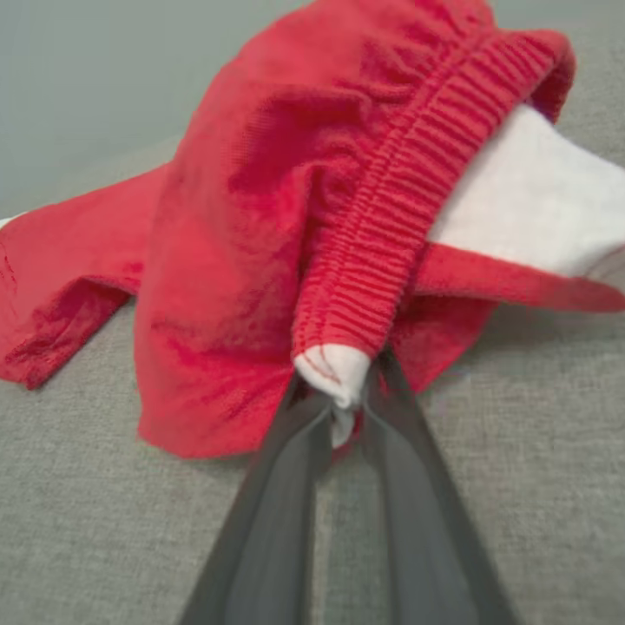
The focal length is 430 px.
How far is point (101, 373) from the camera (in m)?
0.16
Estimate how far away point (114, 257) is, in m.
0.18
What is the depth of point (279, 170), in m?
0.09
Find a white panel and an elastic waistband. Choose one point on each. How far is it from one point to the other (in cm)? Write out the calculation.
White panel: at (557, 218), depth ≈ 8.7 cm
Elastic waistband: at (375, 200), depth ≈ 8.8 cm
Difference in the image plane ≈ 3.8 cm
Depth difference = 8.8 − 8.7 = 0.1 cm
Total distance = √(difference in the image plane² + depth difference²) = √(3.8² + 0.1²) = 3.8 cm
